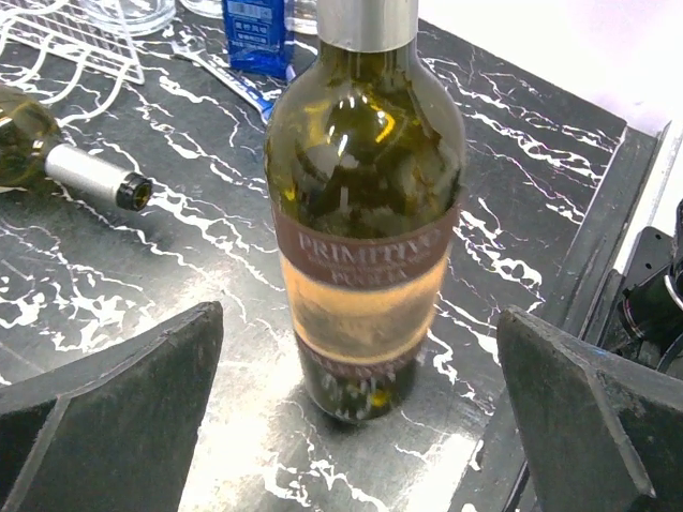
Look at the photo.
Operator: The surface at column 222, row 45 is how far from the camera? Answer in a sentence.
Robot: The distance from the camera to the surface at column 222, row 45 is 51.2 centimetres.
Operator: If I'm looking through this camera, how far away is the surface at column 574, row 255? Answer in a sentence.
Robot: In this image, the depth of the surface at column 574, row 255 is roughly 41.4 centimetres.
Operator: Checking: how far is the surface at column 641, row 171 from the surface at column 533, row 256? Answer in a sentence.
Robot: The actual distance between the surface at column 641, row 171 and the surface at column 533, row 256 is close to 19.8 centimetres.
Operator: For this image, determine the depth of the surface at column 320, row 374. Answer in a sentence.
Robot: From where the picture was taken, the surface at column 320, row 374 is about 24.4 centimetres away.
